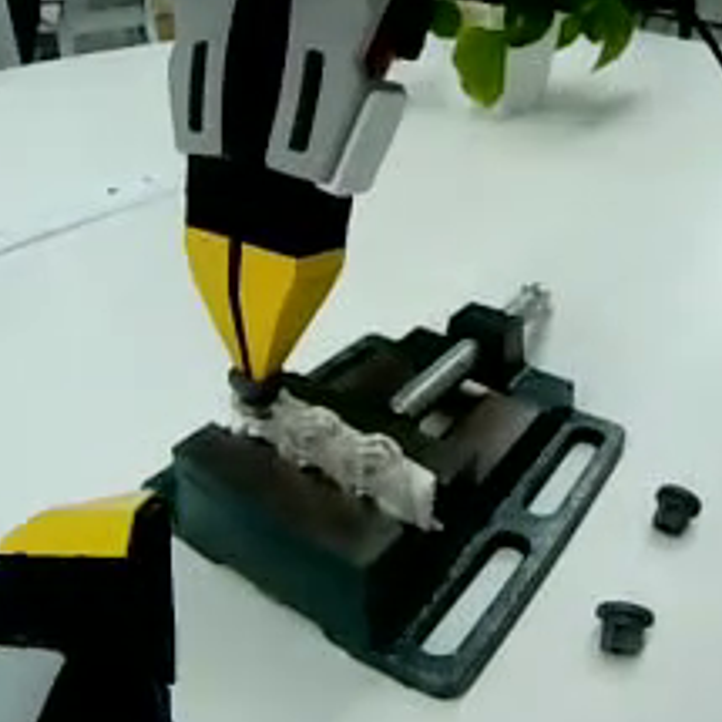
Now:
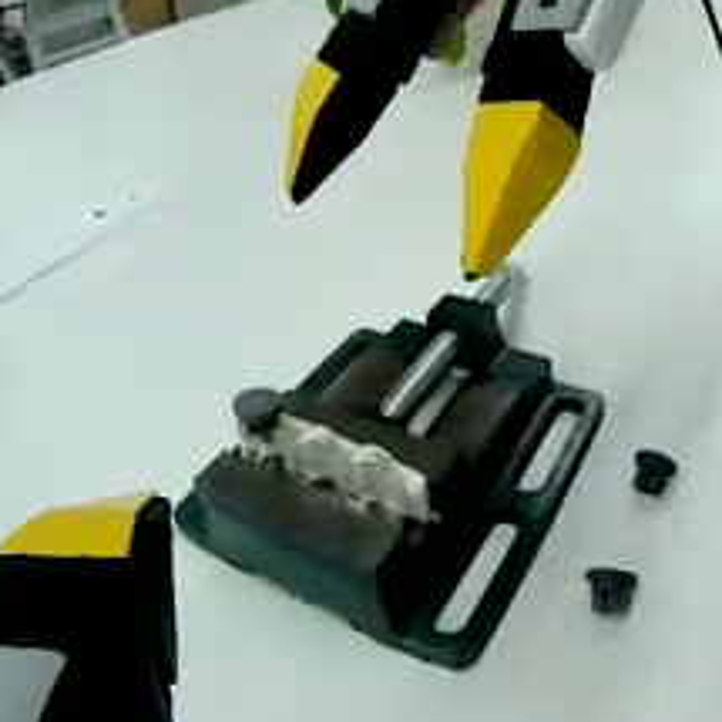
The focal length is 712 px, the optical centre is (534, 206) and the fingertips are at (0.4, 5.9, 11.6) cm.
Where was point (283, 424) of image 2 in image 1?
[282, 401]
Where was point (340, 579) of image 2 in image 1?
[325, 577]
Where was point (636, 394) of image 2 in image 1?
[660, 431]
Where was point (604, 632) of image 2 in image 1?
[614, 669]
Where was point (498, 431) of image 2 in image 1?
[512, 449]
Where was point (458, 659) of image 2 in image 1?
[447, 684]
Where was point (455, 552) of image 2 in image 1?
[453, 568]
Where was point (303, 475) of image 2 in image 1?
[297, 458]
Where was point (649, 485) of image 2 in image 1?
[670, 523]
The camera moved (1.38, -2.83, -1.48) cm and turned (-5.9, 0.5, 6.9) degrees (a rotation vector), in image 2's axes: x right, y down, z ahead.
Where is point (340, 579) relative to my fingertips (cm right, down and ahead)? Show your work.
In image 1: (325, 577)
Lens distortion: too large to triangulate
Depth ≈ 19.7 cm
Right of the camera ≈ -6.1 cm
Down from the camera ≈ 11.8 cm
From the fingertips = (right, down, depth) - fingertips = (-6.1, 11.8, 19.7) - (0.4, 5.9, 11.6) = (-6.5, 5.9, 8.1) cm
Would closing now pinch that exact spot? no
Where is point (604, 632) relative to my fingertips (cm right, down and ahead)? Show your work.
In image 1: (614, 669)
Lens distortion: large, but it has little effect on this depth
Corrected for the turn = (614, 669) rotated by (5.9, -0.5, -6.9) degrees = (651, 559)
Disparity in y = 559 - 632 = -73 px
Pixels from centre = 559 - 206 = 353 px
Depth = (focal length × move down - pixels from centre × move ahead) / disparity = (712 × (-2.83) - 353 × (-1.48)) / (-73) = (-2014.96 - (-522.44)) / (-73) = -1492.52 / (-73) = 20.4 cm
Right of the camera ≈ 2.3 cm
Down from the camera ≈ 14.1 cm
From the fingertips = (right, down, depth) - fingertips = (2.3, 14.1, 20.4) - (0.4, 5.9, 11.6) = (1.9, 8.2, 8.8) cm
Would closing now pinch that exact spot? no
